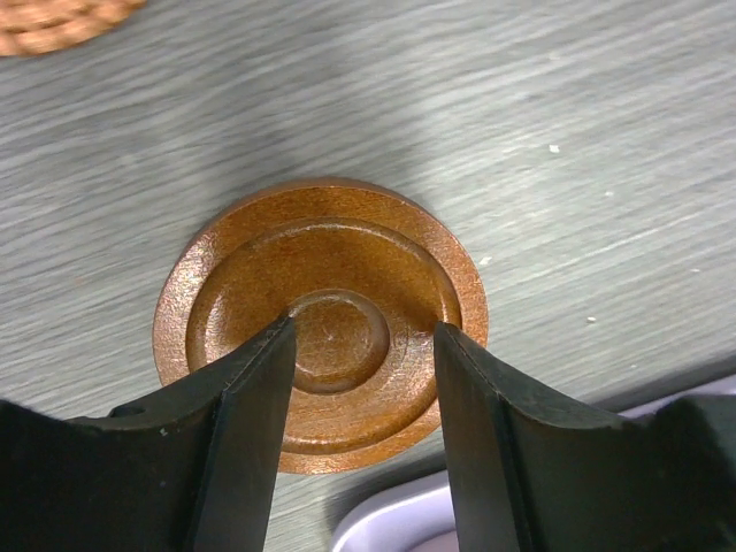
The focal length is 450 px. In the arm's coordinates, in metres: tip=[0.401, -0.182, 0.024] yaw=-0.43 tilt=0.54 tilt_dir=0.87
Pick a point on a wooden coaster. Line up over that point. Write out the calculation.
Wooden coaster: at (340, 253)
Where the gripper would land: (361, 327)
Offset right in the picture ≈ -0.006 m
Offset up in the picture ≈ 0.026 m
Picture right, in the arm's axes = (cos(yaw), sin(yaw)) = (cos(-0.43), sin(-0.43)) = (0.909, -0.417)
Picture up, in the arm's axes = (-sin(yaw), cos(yaw)) = (0.417, 0.909)
Move = offset right × picture right + offset up × picture up = -0.006 × (0.909, -0.417) + 0.026 × (0.417, 0.909) = (0.005, 0.026) m
New position = tip + move = (0.401, -0.182) + (0.005, 0.026) = (0.406, -0.156) m
Length of the move = √(0.005² + 0.026²) = 0.026 m
Lined up to begin with (within 0.02 m)? 0.026 ≥ 0.02, so no
